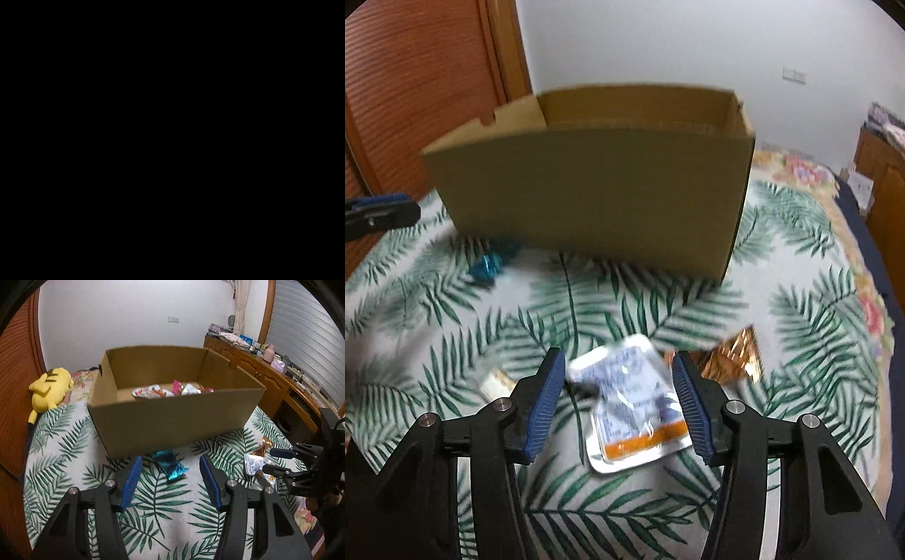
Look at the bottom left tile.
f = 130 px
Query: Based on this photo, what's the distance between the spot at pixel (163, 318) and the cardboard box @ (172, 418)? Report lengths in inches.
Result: 75.2 inches
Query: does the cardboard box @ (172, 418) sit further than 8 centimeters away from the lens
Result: Yep
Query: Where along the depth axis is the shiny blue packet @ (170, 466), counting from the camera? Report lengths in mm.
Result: 199 millimeters
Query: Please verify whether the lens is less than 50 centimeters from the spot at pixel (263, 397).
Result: Nope
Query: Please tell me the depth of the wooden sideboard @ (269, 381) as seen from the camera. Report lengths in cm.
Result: 103.8 centimeters
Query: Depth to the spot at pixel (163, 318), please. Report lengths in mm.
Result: 1414 millimeters
